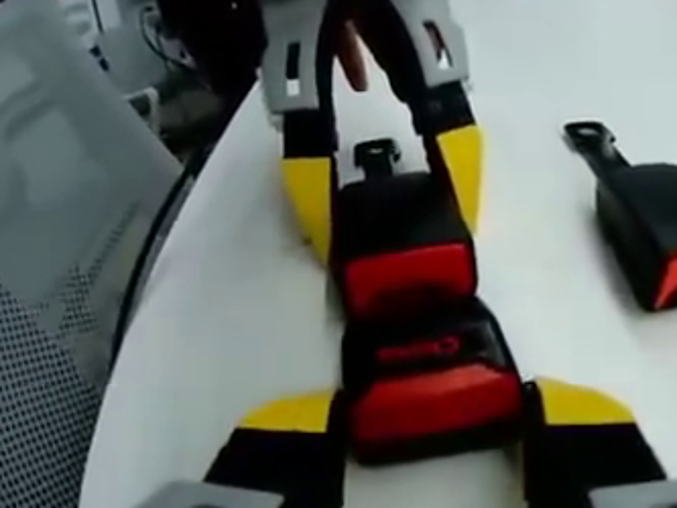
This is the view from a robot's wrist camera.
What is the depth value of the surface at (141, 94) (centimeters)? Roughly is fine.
157cm
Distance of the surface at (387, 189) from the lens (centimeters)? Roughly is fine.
18cm
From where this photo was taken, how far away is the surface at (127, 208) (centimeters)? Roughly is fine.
25cm
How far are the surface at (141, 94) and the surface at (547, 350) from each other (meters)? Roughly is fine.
1.84m
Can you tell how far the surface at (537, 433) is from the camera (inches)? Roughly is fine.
3in
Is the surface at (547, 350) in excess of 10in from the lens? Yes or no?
no
